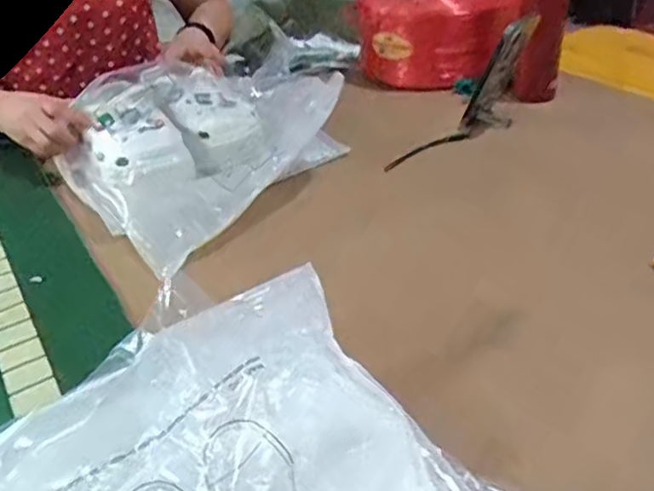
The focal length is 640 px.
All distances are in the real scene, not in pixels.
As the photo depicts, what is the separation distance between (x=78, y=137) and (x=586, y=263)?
0.622 meters

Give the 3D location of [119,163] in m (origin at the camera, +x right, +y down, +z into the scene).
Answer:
(-0.246, -0.097, 0.758)

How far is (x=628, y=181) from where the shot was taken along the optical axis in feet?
3.243

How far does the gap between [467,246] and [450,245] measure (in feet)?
0.073

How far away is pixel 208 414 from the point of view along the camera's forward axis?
0.444 metres

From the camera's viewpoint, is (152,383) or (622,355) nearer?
(152,383)

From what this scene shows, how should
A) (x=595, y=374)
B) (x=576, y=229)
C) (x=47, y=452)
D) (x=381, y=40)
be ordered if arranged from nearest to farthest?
(x=47, y=452), (x=576, y=229), (x=595, y=374), (x=381, y=40)

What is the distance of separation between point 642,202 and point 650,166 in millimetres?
87

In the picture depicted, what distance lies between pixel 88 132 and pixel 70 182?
0.248 ft

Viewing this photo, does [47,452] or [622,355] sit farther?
[622,355]

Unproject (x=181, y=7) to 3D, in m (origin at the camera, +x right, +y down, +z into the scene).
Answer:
(-0.251, -0.411, 1.102)

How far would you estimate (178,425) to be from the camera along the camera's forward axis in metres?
0.446

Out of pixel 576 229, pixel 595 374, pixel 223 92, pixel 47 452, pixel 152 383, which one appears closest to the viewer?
pixel 47 452

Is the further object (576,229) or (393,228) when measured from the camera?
(393,228)

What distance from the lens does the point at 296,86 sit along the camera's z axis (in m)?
0.756

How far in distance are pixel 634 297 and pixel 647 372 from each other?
0.333 feet

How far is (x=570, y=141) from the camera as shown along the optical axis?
0.967 m

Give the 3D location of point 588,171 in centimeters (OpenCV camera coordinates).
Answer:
(41.2, -11.6, 100.5)

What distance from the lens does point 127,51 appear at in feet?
3.312

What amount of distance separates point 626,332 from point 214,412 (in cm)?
47.9

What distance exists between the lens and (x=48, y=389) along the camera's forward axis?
21.24 inches

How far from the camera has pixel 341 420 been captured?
0.438 meters

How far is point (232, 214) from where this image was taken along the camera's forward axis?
695 mm
